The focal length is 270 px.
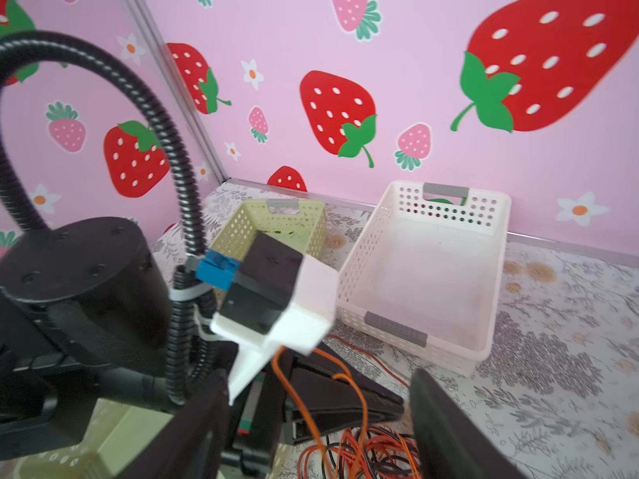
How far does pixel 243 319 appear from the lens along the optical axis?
0.113 m

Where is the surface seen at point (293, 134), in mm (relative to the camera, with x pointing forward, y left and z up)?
(660, 65, 244)

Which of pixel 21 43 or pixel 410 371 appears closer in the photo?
pixel 21 43

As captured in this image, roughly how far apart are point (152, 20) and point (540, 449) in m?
1.041

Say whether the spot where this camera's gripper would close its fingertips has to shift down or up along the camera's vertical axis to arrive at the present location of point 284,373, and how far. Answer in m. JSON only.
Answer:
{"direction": "down", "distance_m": 0.025}

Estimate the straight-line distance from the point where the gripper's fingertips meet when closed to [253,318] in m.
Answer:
0.035

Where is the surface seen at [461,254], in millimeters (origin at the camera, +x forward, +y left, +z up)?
(490, -259, -25)

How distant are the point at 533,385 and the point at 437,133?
1.258ft

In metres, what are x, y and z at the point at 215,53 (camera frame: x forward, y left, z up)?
(0.623, 0.246, 0.411)

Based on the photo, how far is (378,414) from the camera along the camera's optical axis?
17.1 centimetres

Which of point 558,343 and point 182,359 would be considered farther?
point 558,343

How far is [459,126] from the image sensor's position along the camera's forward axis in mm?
454

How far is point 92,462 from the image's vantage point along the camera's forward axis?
0.390m

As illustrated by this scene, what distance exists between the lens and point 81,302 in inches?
4.76

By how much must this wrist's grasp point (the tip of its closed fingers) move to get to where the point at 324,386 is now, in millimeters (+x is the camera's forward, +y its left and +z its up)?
(68, -4, -34)

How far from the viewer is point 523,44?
1.147 ft

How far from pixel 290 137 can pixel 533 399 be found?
63.8cm

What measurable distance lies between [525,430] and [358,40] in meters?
0.568

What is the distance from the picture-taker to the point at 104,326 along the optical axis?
13.2cm

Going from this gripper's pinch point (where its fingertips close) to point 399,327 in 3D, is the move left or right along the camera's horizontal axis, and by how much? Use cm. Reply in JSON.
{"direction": "right", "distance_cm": 10.1}

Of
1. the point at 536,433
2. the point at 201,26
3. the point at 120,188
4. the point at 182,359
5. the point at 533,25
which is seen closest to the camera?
the point at 182,359

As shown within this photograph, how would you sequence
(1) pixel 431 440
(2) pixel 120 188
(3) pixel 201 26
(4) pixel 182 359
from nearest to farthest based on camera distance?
(1) pixel 431 440
(4) pixel 182 359
(3) pixel 201 26
(2) pixel 120 188

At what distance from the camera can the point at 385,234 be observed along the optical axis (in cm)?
55.5

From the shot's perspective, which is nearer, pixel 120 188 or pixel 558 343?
pixel 558 343

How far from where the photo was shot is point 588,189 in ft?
1.360

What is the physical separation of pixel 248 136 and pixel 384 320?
0.613 meters

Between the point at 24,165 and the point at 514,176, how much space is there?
37.15 inches
